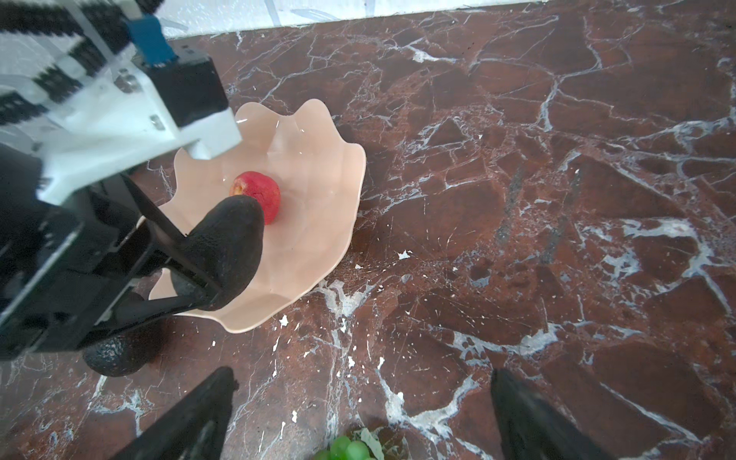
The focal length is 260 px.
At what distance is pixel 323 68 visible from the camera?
1.408 feet

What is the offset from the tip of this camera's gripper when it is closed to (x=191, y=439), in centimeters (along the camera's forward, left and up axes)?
(-2.2, 4.6, -0.4)

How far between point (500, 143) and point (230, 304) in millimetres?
333

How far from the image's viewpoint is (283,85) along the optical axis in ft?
1.427

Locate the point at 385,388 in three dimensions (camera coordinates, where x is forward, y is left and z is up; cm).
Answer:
(23.1, -2.4, -13.2)

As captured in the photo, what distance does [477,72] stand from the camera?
13.78 inches

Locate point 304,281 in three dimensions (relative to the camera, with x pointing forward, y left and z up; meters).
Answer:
(0.242, 0.051, -0.044)

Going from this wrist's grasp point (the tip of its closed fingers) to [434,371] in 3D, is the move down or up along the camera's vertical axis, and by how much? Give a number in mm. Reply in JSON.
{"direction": "down", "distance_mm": 66}

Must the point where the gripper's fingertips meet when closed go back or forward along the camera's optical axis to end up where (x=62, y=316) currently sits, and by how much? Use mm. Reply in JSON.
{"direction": "forward", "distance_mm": 24}

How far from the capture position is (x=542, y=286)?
0.235 meters

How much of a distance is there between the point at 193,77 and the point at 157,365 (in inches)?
11.90

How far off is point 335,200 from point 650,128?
1.104ft

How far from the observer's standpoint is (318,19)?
20.30 inches

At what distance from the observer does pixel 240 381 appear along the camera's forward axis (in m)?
0.261

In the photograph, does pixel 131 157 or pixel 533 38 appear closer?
pixel 131 157

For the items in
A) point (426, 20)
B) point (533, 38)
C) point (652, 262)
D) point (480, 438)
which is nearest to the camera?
point (480, 438)

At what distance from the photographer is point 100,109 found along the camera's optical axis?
118mm

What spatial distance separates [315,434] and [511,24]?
0.532 m

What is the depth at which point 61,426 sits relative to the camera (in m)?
0.286

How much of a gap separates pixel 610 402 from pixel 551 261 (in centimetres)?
10.5

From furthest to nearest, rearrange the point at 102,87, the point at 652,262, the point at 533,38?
the point at 533,38
the point at 652,262
the point at 102,87

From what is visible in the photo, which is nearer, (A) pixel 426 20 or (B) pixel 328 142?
(B) pixel 328 142

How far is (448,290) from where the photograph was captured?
0.826 ft

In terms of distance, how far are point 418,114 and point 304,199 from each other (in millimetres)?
185

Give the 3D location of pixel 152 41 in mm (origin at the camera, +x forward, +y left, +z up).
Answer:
(118, 94, 81)

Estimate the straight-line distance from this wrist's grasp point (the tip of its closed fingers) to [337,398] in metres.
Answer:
0.171

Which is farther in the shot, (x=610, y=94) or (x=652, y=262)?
(x=610, y=94)
